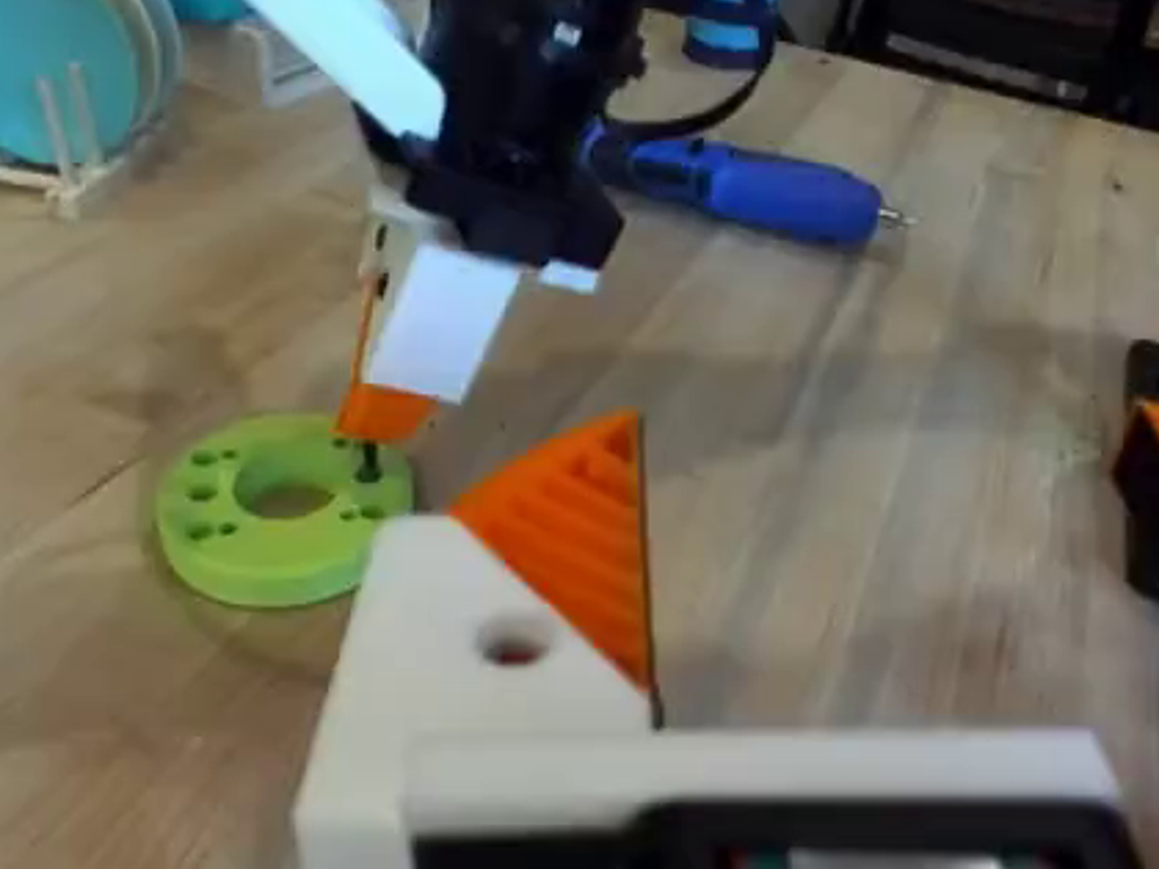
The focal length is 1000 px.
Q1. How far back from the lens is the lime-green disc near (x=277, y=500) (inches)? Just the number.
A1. 15.3

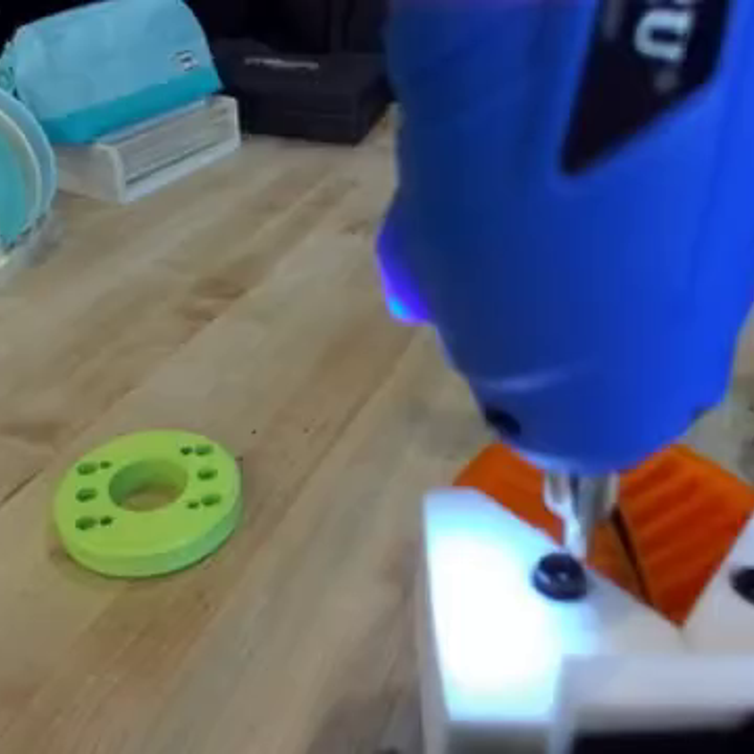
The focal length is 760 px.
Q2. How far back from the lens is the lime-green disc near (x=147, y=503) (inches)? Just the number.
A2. 15.5

